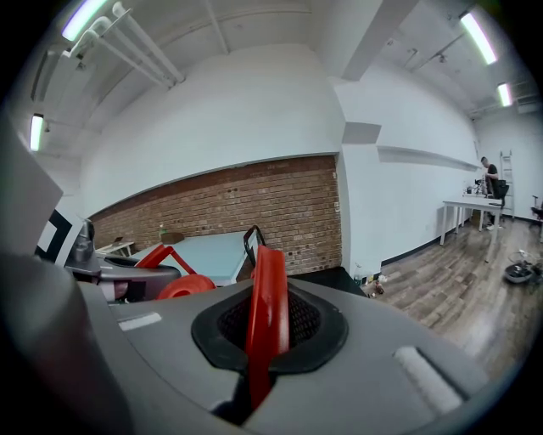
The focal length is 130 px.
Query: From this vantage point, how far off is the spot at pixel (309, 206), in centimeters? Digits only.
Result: 119.8
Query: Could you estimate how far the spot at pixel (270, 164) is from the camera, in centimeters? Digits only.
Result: 115.0
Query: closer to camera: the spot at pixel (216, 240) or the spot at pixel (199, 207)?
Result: spot at pixel (216, 240)
